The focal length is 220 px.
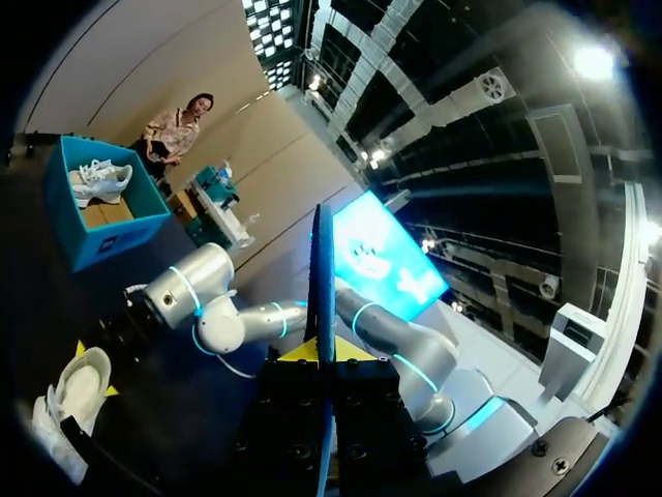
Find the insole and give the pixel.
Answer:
(323, 273)

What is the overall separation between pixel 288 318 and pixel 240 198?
190.7cm

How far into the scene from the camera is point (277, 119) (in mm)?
2119

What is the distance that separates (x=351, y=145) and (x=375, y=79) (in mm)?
2676

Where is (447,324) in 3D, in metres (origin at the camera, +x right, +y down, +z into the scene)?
(1.404, 0.837, 2.225)

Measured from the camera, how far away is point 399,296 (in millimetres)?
1585

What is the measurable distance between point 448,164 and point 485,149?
42.50 inches

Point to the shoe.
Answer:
(67,405)

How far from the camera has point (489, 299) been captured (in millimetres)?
5063

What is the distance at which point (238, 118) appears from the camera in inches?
81.33

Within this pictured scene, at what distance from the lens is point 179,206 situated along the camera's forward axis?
57.46 inches

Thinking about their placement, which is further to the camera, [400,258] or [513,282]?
[513,282]

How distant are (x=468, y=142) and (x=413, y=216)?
346.7cm

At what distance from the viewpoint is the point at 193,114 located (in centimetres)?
133.1

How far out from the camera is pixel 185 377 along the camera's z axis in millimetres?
395

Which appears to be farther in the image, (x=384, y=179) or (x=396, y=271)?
(x=384, y=179)

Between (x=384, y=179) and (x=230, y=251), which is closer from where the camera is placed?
(x=230, y=251)

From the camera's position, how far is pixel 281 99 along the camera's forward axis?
211.7cm

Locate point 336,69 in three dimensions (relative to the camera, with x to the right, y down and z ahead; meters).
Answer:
(0.187, -4.330, 3.805)
